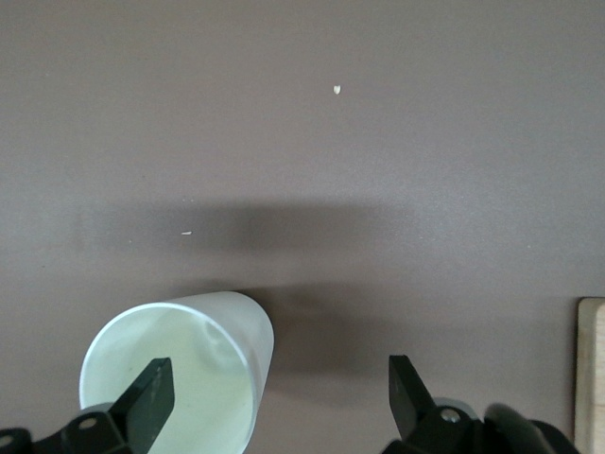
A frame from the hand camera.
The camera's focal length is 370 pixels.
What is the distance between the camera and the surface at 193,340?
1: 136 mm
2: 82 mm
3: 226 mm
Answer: 3
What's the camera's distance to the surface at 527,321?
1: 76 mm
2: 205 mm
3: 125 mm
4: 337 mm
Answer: 2
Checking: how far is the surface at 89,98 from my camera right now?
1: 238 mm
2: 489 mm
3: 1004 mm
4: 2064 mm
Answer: 1
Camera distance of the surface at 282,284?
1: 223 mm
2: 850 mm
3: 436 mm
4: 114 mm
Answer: 1
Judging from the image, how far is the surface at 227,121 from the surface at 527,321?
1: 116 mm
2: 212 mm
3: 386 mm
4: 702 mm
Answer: 2
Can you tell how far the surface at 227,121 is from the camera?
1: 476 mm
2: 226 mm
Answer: 2
